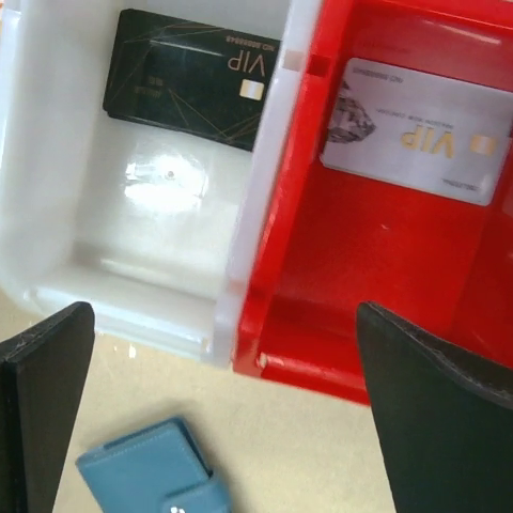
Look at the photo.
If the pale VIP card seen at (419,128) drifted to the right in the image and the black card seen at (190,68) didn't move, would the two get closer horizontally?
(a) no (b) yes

a

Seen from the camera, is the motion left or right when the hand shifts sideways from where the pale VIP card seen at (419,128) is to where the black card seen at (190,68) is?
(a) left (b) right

a

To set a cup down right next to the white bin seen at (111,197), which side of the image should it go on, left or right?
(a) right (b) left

b

